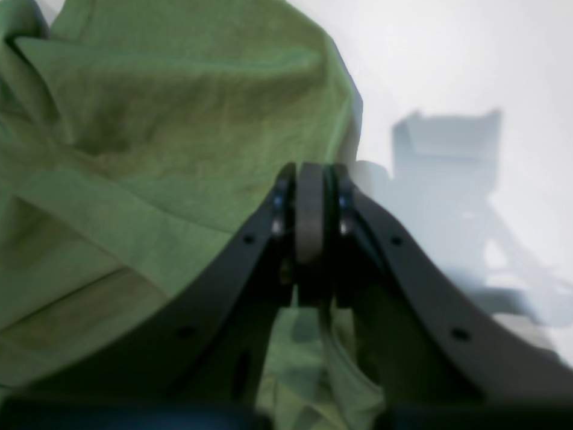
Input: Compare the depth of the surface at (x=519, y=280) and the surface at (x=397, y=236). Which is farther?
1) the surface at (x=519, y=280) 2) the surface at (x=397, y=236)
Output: 1
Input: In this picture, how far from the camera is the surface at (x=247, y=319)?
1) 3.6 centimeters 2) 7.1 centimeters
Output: 2
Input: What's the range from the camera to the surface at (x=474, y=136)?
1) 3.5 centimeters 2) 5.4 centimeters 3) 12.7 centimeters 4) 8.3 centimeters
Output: 3
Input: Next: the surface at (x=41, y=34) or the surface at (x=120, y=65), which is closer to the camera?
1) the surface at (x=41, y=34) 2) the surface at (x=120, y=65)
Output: 2
